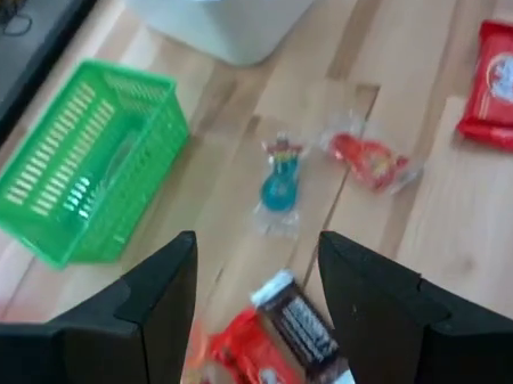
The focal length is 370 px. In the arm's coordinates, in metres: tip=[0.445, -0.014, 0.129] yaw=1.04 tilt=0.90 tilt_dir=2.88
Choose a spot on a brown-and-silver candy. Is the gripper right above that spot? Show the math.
Brown-and-silver candy: at (300, 327)
Spot straight below the gripper: (313, 314)
Gap right in the picture ~ -0.009 m
Gap up in the picture ~ -0.006 m
Picture right, in the arm's axes = (cos(yaw), sin(yaw)) = (cos(1.04), sin(1.04)) = (0.506, 0.862)
Picture up, in the arm's axes = (-sin(yaw), cos(yaw)) = (-0.862, 0.506)
Move = gap right * picture right + gap up * picture up = -0.009 * (0.506, 0.862) + (-0.006) * (-0.862, 0.506) = (0.001, -0.011) m
New position = tip + move = (0.445, -0.014) + (0.001, -0.011) = (0.446, -0.025) m
Length of the move = sqrt(0.001**2 + (-0.011)**2) = 0.011 m
Lined up (within 0.02 m)? 0.011 < 0.02, so yes
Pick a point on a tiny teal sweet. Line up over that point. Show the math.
Tiny teal sweet: at (279, 190)
Spot straight below the gripper: (313, 314)
Gap right in the picture ~ -0.014 m
Gap up in the picture ~ 0.083 m
Picture right, in the arm's axes = (cos(yaw), sin(yaw)) = (cos(1.04), sin(1.04)) = (0.506, 0.862)
Picture up, in the arm's axes = (-sin(yaw), cos(yaw)) = (-0.862, 0.506)
Move = gap right * picture right + gap up * picture up = -0.014 * (0.506, 0.862) + 0.083 * (-0.862, 0.506) = (-0.079, 0.030) m
New position = tip + move = (0.445, -0.014) + (-0.079, 0.030) = (0.366, 0.016) m
Length of the move = sqrt((-0.079)**2 + 0.030**2) = 0.085 m
Lined up already (within 0.02 m)? 0.085 >= 0.02, so no
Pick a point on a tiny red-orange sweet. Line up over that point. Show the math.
Tiny red-orange sweet: at (367, 161)
Spot straight below the gripper: (313, 314)
Gap right in the picture ~ 0.046 m
Gap up in the picture ~ 0.093 m
Picture right, in the arm's axes = (cos(yaw), sin(yaw)) = (cos(1.04), sin(1.04)) = (0.506, 0.862)
Picture up, in the arm's axes = (-sin(yaw), cos(yaw)) = (-0.862, 0.506)
Move = gap right * picture right + gap up * picture up = 0.046 * (0.506, 0.862) + 0.093 * (-0.862, 0.506) = (-0.057, 0.087) m
New position = tip + move = (0.445, -0.014) + (-0.057, 0.087) = (0.388, 0.073) m
Length of the move = sqrt((-0.057)**2 + 0.087**2) = 0.104 m
Lined up already (within 0.02 m)? 0.104 >= 0.02, so no
